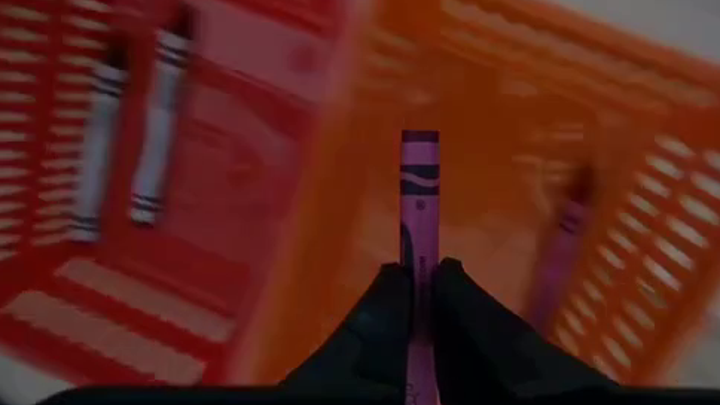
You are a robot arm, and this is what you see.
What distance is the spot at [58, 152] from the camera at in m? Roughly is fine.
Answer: about 0.19 m
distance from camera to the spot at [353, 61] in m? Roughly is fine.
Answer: about 0.12 m
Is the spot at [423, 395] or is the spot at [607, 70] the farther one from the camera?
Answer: the spot at [607, 70]
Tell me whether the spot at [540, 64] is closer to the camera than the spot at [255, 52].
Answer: yes
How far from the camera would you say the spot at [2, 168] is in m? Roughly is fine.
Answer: about 0.17 m
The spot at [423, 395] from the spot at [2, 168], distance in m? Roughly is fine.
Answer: about 0.16 m
